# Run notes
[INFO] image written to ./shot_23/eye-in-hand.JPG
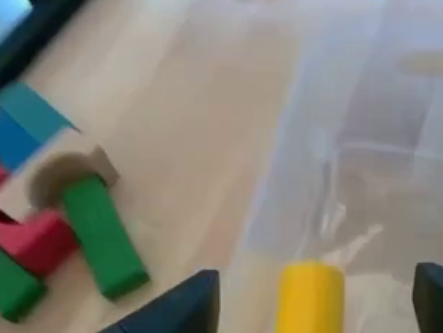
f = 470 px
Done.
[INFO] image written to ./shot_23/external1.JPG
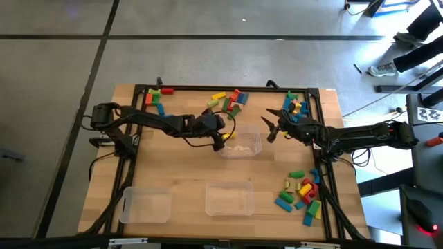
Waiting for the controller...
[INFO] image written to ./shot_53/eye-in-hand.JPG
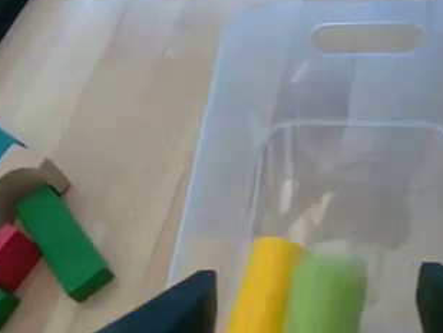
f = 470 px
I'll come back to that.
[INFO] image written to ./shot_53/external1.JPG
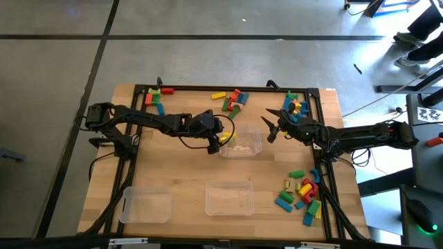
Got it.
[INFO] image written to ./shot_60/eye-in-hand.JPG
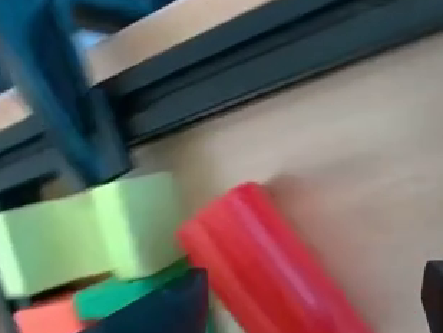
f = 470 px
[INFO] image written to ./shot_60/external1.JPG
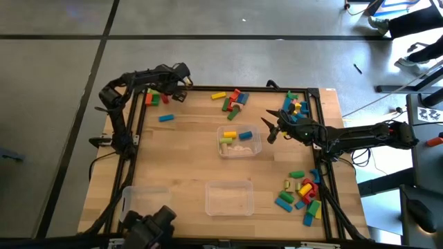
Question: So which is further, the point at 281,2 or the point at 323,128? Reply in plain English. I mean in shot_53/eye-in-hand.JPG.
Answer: It's the point at 281,2.

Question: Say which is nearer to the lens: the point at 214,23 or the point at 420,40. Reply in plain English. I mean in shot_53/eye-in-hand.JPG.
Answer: The point at 420,40 is closest.

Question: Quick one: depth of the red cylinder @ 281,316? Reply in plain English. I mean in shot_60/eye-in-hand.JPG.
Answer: The depth is 12 centimetres.

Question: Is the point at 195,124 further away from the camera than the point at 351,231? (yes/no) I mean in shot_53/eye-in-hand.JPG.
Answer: Yes

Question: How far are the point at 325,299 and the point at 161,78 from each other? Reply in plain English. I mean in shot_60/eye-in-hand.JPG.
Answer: Just about 8 centimetres.

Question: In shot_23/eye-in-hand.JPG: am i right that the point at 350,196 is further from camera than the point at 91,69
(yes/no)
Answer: No

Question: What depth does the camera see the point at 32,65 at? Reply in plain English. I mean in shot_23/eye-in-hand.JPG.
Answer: The depth is 38 centimetres.

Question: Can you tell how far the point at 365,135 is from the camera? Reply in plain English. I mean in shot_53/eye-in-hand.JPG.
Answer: 28 centimetres.

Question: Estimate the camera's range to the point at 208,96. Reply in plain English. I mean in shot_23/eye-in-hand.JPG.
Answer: Its depth is about 32 centimetres.

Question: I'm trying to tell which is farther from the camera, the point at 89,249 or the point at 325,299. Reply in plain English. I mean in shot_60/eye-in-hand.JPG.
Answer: the point at 89,249

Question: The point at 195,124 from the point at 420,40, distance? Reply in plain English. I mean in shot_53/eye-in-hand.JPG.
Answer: ~16 centimetres

